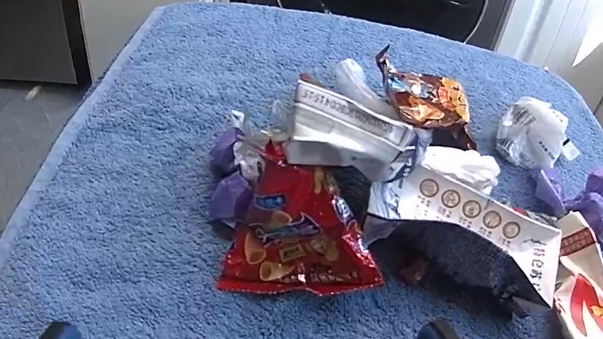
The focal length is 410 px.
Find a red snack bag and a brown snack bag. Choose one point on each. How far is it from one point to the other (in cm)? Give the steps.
Red snack bag: pixel (295, 243), depth ≈ 20.7 cm
Brown snack bag: pixel (430, 99), depth ≈ 29.0 cm
Difference across the image ≈ 15.8 cm
Depth difference = 29.0 − 20.7 = 8.3 cm
Straight-line distance = √(difference across the image² + depth difference²) = √(15.8² + 8.3²) = 17.8 cm
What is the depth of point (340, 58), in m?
0.387
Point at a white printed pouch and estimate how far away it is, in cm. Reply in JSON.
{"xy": [472, 217], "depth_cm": 20.4}
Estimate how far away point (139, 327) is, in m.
0.196
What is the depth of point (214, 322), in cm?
20.1
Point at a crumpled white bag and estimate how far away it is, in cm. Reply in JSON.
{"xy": [532, 131], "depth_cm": 28.1}
